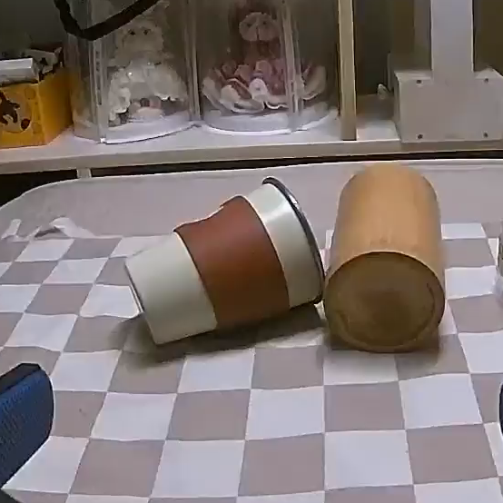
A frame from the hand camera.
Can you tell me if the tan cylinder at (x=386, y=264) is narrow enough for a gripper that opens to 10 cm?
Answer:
yes
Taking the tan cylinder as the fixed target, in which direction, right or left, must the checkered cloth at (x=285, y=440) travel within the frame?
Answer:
right
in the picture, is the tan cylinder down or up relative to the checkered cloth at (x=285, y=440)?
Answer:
up
